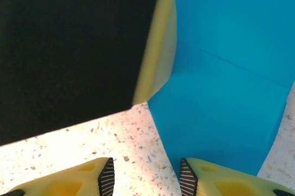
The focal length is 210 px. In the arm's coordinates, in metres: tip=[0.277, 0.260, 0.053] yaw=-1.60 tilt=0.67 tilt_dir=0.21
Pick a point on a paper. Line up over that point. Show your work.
Paper: pixel (230, 38)
Going straight down, the gripper lands at: (159, 156)
Offset right in the picture ≈ 0.048 m
Offset up in the picture ≈ 0.074 m
Picture right, in the arm's axes = (cos(yaw), sin(yaw)) = (cos(-1.60), sin(-1.60)) = (-0.029, -1.000)
Picture up, in the arm's axes = (-sin(yaw), cos(yaw)) = (1.000, -0.029)
Move = offset right * picture right + offset up * picture up = 0.048 * (-0.029, -1.000) + 0.074 * (1.000, -0.029) = (0.073, -0.050) m
New position = tip + move = (0.277, 0.260) + (0.073, -0.050) = (0.350, 0.210) m
Distance to move = sqrt(0.073^2 + (-0.050)^2) = 0.088 m
Lined up to begin with (within 0.02 m)? 0.088 >= 0.02, so no
